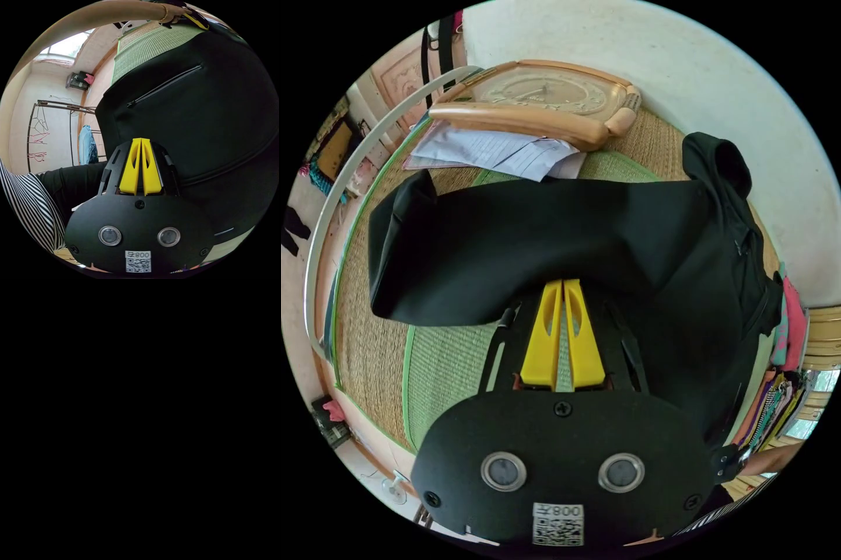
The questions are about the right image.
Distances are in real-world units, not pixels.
The direct distance between the spot at pixel [593, 401] and the spot at pixel [520, 184] works out to 17.0 cm.
Along the camera's viewing axis, the spot at pixel [518, 374] is 6.3 cm out.
As the crow flies, the spot at pixel [553, 193] to the spot at pixel [501, 363] is 14.4 cm.
The depth of the spot at pixel [501, 363] is 6.6 cm.
